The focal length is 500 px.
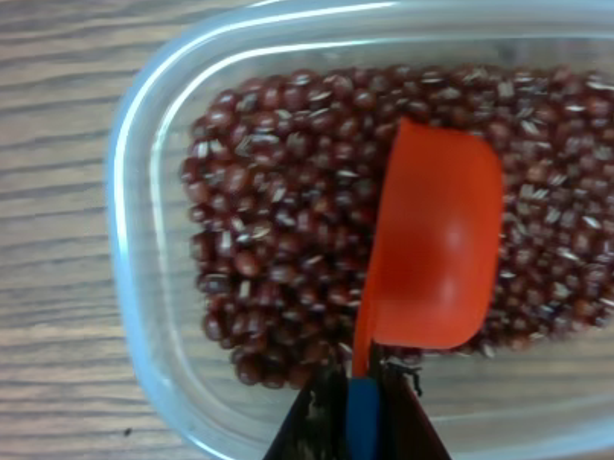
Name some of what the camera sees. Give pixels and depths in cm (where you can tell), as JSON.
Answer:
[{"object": "orange scoop", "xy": [430, 238], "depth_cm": 12.3}, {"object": "clear tub", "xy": [131, 139]}, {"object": "beans", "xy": [268, 215], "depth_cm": 14.3}]

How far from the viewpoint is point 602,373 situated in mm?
194

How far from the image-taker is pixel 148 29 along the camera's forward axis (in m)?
0.182

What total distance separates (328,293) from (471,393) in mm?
94

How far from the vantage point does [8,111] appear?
190 millimetres

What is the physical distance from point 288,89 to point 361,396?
0.098 m

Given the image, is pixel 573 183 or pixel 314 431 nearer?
pixel 314 431

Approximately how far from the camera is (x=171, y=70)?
0.597 feet

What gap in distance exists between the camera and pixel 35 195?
19.5cm

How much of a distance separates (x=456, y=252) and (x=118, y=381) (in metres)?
0.148

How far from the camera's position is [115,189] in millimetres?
189

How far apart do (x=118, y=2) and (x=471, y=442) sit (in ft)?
0.713

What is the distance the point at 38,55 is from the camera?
186 millimetres

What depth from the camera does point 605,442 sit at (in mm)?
198

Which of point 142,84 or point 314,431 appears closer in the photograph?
point 314,431

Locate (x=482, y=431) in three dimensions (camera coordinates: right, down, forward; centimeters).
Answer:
(7.3, 8.4, 20.1)

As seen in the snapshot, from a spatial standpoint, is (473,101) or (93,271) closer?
(473,101)

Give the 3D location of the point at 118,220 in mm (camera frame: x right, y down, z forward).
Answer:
(-68, -4, 190)
